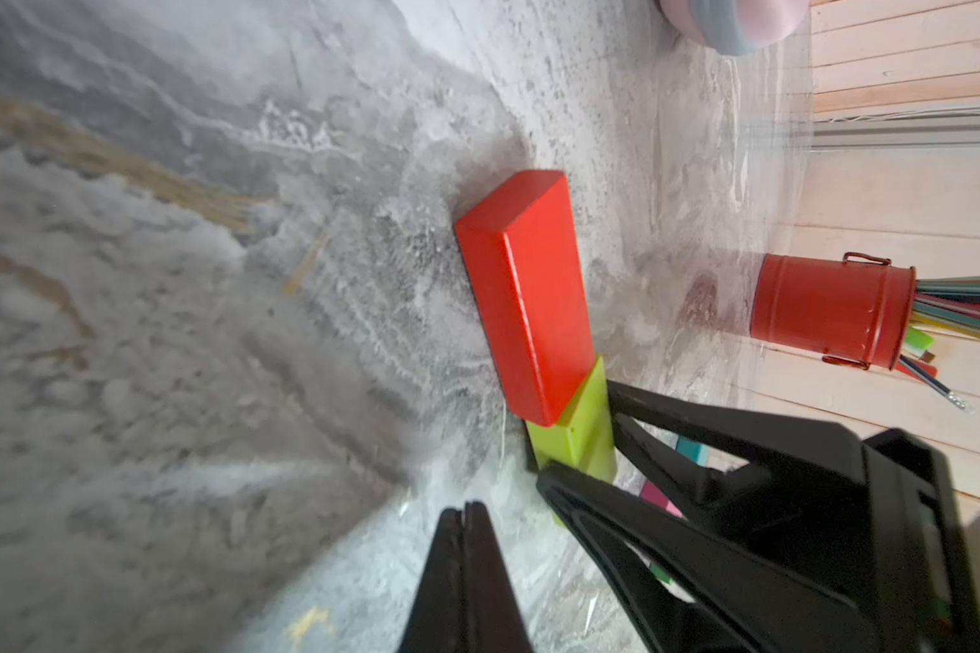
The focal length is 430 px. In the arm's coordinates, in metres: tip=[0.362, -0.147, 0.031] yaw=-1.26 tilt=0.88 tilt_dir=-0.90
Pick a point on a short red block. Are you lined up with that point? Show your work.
Short red block: pixel (515, 233)
Spot straight below the gripper: (418, 492)
Offset right in the picture ≈ 0.014 m
Offset up in the picture ≈ 0.059 m
Picture right, in the arm's axes = (cos(yaw), sin(yaw)) = (cos(-1.26), sin(-1.26)) = (0.306, -0.952)
Picture up, in the arm's axes = (-sin(yaw), cos(yaw)) = (0.952, 0.306)
Move = offset right * picture right + offset up * picture up = 0.014 * (0.306, -0.952) + 0.059 * (0.952, 0.306) = (0.060, 0.005) m
Goal = tip + move = (0.362, -0.147) + (0.060, 0.005) = (0.422, -0.142) m
Distance to move = sqrt(0.060^2 + 0.005^2) = 0.060 m
Lined up (within 0.02 m)? 0.060 >= 0.02, so no
